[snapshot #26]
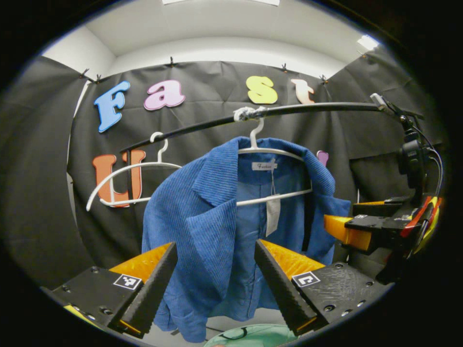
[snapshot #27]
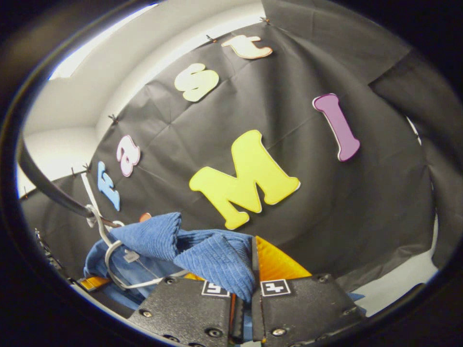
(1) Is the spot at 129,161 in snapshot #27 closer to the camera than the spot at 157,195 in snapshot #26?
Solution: no
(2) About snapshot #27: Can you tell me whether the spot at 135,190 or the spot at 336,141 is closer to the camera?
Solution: spot at 336,141
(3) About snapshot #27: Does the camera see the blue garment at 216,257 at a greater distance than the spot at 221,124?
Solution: no
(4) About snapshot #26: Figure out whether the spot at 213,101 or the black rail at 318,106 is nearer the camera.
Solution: black rail at 318,106
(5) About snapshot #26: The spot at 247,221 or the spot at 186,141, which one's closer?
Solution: spot at 247,221
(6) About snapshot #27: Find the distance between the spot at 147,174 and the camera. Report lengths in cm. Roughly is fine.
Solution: 66
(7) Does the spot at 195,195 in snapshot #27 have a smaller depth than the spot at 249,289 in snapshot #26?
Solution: no
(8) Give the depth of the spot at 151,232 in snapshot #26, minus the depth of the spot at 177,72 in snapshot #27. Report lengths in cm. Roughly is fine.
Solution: -43
